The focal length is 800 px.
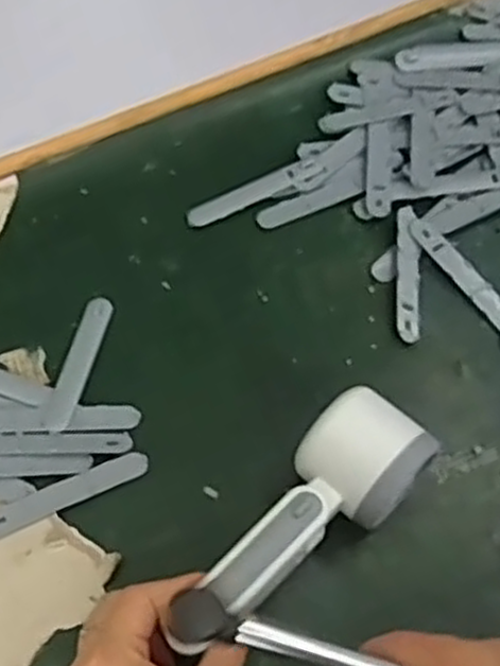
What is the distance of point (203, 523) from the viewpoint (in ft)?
1.391

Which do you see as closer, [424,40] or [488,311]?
[488,311]

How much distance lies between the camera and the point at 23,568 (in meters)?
0.405

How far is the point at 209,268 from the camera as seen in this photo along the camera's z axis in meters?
0.519

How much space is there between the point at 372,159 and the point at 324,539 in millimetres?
266

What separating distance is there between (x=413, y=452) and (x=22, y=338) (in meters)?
0.240

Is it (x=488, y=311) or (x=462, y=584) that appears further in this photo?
(x=488, y=311)

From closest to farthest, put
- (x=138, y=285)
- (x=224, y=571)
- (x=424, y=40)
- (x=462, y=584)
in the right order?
(x=224, y=571), (x=462, y=584), (x=138, y=285), (x=424, y=40)

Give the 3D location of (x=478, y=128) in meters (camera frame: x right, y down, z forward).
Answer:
(0.150, -0.130, 0.576)

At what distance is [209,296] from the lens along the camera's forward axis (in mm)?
509

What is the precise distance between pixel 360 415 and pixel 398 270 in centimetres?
13.2

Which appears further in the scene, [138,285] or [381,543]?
[138,285]

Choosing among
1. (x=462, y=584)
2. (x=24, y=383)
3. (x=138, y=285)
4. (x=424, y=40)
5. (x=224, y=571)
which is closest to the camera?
(x=224, y=571)

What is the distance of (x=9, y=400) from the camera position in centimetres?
45.4

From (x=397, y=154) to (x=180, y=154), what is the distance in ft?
0.469

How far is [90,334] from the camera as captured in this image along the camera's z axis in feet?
1.590

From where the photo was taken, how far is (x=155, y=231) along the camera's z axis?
0.533 meters

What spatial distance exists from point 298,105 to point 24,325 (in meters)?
0.249

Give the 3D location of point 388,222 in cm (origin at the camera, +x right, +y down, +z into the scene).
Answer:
(8.6, -6.6, 53.6)

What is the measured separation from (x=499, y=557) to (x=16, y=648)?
0.260m

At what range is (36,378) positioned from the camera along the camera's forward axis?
1.539 feet

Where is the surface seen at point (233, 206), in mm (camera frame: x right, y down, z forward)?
(-12, -78, 543)

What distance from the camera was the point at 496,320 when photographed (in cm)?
50.4
